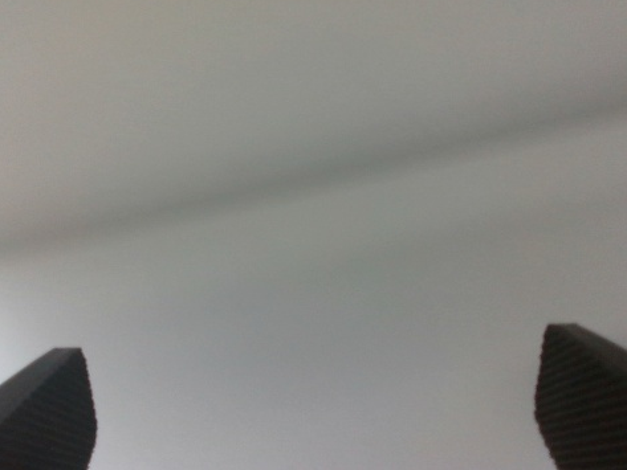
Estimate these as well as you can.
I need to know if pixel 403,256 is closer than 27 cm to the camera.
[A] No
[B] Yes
[A] No
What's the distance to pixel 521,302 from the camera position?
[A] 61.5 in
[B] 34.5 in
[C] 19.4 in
[C] 19.4 in
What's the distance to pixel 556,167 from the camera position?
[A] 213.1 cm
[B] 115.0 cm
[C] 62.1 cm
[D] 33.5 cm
[C] 62.1 cm
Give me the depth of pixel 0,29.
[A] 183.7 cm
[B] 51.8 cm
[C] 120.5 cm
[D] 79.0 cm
[B] 51.8 cm
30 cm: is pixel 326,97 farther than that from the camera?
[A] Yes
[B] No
[A] Yes
